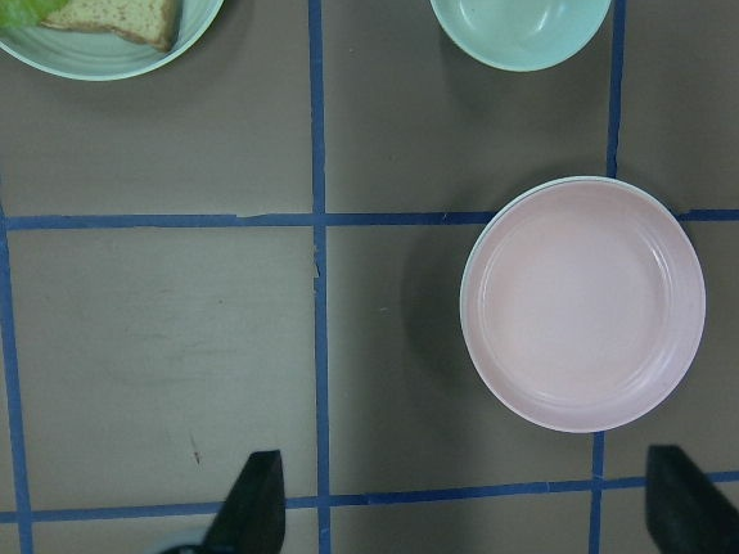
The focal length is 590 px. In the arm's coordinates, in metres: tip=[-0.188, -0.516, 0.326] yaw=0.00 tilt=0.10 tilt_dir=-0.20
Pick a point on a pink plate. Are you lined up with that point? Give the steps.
Pink plate: pixel (584, 289)
Where the gripper would land: (392, 267)
Gap right in the image ~ 0.162 m
Gap up in the image ~ -0.023 m
Image right, in the arm's axes = (cos(yaw), sin(yaw)) = (cos(0.00), sin(0.00)) = (1.000, 0.000)
Image up, in the arm's axes = (-sin(yaw), cos(yaw)) = (0.000, 1.000)
Move = gap right * image right + gap up * image up = 0.162 * (1.000, 0.000) + (-0.023) * (0.000, 1.000) = (0.162, -0.023) m
Goal = tip + move = (-0.188, -0.516) + (0.162, -0.023) = (-0.026, -0.539) m
Length of the move = sqrt(0.162**2 + (-0.023)**2) = 0.164 m
Lined up (within 0.02 m)? 0.164 >= 0.02, so no
